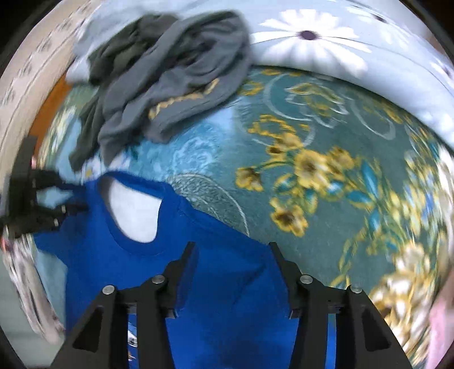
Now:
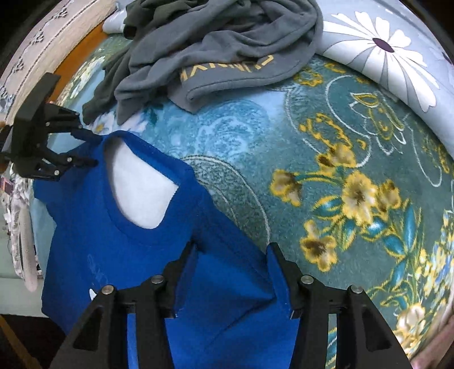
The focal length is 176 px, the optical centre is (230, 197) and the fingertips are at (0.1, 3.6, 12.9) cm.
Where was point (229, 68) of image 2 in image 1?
[185, 99]
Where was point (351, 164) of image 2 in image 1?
[297, 145]
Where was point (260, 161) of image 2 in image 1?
[224, 166]
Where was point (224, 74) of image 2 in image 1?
[182, 105]
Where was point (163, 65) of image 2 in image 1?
[133, 109]
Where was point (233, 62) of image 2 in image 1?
[187, 94]
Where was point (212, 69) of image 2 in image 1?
[172, 104]
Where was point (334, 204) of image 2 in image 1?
[290, 180]
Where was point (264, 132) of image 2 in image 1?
[223, 143]
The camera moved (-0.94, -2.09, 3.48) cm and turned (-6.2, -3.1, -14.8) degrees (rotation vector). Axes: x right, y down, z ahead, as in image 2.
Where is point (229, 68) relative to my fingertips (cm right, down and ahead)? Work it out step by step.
Match in image 1: (185, 99)
Lens distortion: too large to triangulate
Estimated depth ~ 13.2 cm
Right of the camera ~ -0.1 cm
Down from the camera ~ -12.2 cm
Offset = (right, down, depth) - fingertips = (-0.1, -12.2, 13.2) - (0.1, 3.6, 12.9) = (-0.2, -15.8, 0.3) cm
If I closed now, would that point be between the fingertips? no
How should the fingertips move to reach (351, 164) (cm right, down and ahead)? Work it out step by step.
Match in image 1: (297, 145)
Lens distortion: too large to triangulate
Estimated depth ~ 11.5 cm
Right of the camera ~ 9.8 cm
Down from the camera ~ -2.7 cm
Offset = (right, down, depth) - fingertips = (9.8, -2.7, 11.5) - (0.1, 3.6, 12.9) = (9.7, -6.3, -1.4) cm
If I closed now, would that point be between the fingertips? no
